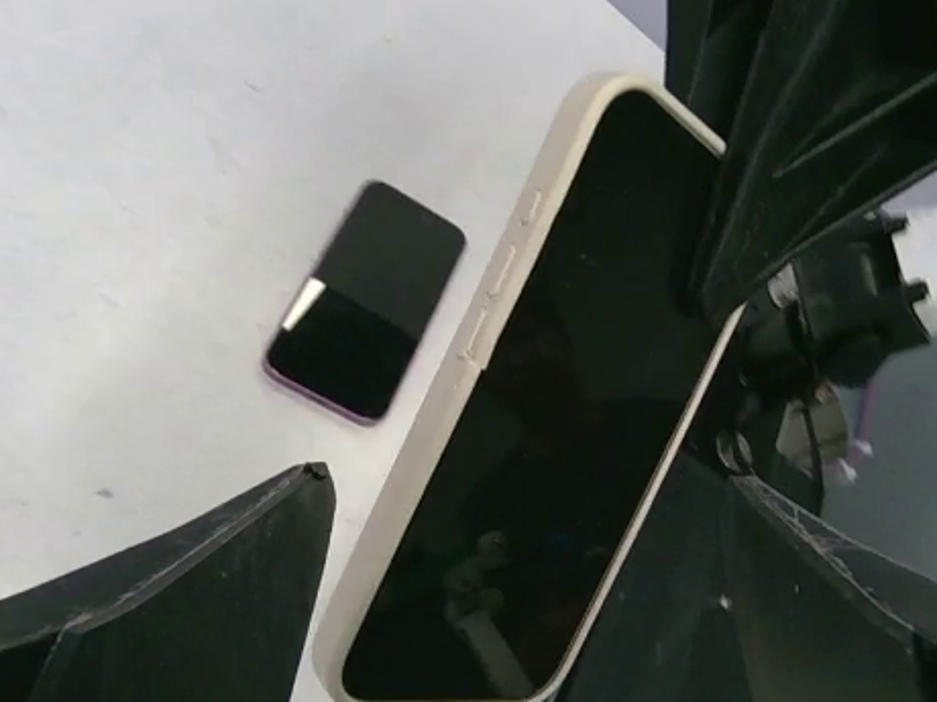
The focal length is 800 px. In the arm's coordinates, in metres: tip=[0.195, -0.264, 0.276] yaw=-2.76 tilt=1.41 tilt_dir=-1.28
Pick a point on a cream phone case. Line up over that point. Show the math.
Cream phone case: at (575, 125)
Spot straight below the gripper: (461, 530)
Error right in the picture ≈ -0.005 m (measured in the arm's xy plane; from this camera angle, the point appears right of the landing spot)
Error up in the picture ≈ 0.066 m
Picture right, in the arm's axes = (cos(yaw), sin(yaw)) = (cos(-2.76), sin(-2.76)) = (-0.928, -0.372)
Picture up, in the arm's axes = (-sin(yaw), cos(yaw)) = (0.372, -0.928)
Move = error right * picture right + error up * picture up = -0.005 * (-0.928, -0.372) + 0.066 * (0.372, -0.928) = (0.029, -0.059) m
Goal = tip + move = (0.195, -0.264) + (0.029, -0.059) = (0.224, -0.323) m
Length of the move = sqrt(0.029^2 + (-0.059)^2) = 0.066 m
Already lined up (within 0.02 m)? 0.066 >= 0.02, so no
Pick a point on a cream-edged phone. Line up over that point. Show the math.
Cream-edged phone: at (565, 393)
Spot straight below the gripper: (461, 530)
Error right in the picture ≈ 0.016 m
Error up in the picture ≈ 0.030 m
Picture right, in the arm's axes = (cos(yaw), sin(yaw)) = (cos(-2.76), sin(-2.76)) = (-0.928, -0.372)
Picture up, in the arm's axes = (-sin(yaw), cos(yaw)) = (0.372, -0.928)
Move = error right * picture right + error up * picture up = 0.016 * (-0.928, -0.372) + 0.030 * (0.372, -0.928) = (-0.004, -0.034) m
Goal = tip + move = (0.195, -0.264) + (-0.004, -0.034) = (0.191, -0.298) m
Length of the move = sqrt((-0.004)^2 + (-0.034)^2) = 0.034 m
Already lined up (within 0.02 m)? 0.034 >= 0.02, so no
